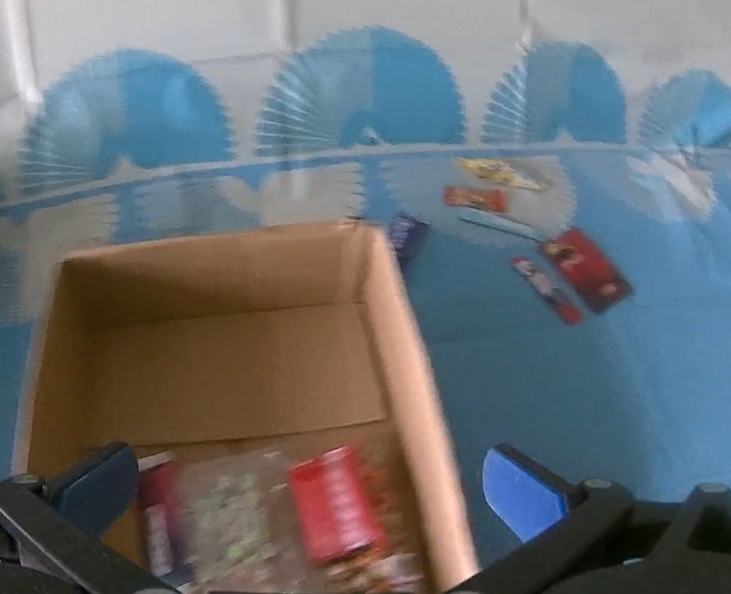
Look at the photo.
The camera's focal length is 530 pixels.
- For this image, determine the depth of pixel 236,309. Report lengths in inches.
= 19.6
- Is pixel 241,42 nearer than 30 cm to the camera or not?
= no
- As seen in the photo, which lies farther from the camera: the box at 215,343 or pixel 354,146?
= pixel 354,146
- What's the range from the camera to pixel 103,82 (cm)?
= 52.9
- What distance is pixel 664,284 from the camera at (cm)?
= 59.9
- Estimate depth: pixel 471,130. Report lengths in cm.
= 68.6
